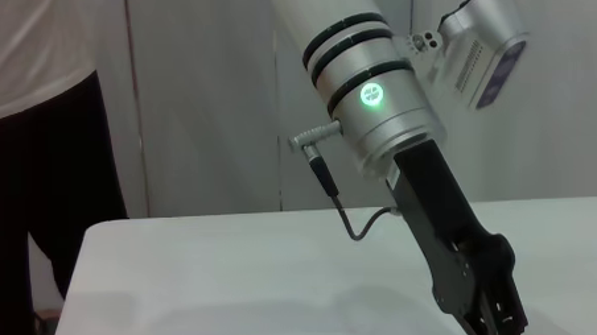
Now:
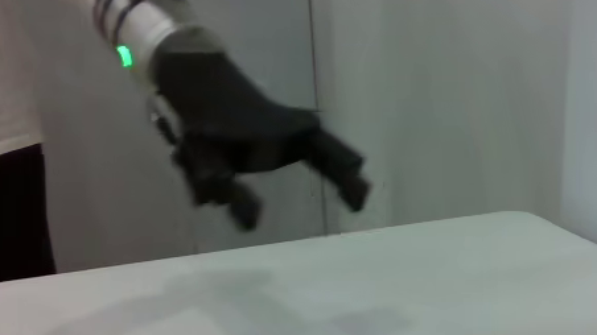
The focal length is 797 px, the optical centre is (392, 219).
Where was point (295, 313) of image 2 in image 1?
[393, 268]
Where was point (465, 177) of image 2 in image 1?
[553, 161]
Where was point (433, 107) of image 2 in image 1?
[528, 89]
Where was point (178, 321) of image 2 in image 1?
[286, 264]
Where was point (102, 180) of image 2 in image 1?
[198, 133]
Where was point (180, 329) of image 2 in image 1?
[288, 271]
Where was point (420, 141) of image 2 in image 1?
[510, 122]
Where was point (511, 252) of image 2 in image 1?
out of view
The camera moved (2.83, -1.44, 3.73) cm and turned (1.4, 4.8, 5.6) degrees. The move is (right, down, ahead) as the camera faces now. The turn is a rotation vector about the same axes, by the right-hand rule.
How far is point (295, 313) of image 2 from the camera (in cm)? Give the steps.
Match in image 1: (393, 268)
Lens distortion: small
With the camera's turn undone = (393, 268) rotated by (-1.4, -4.8, -5.6) degrees = (332, 291)
Shift in x = 332 - 295 = 37 px
Pixels from centre = 332 - 392 = -60 px
Depth = (focal length × move right - pixels from centre × move ahead) / shift = (797 × 2.83 - (-60) × 3.73) / 37 = (2255.51 - (-223.8)) / 37 = 2479.31 / 37 = 67.0 cm
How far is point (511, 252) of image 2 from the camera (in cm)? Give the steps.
Match in image 1: out of view, so can't triangulate
Estimated depth ≈ 81.2 cm
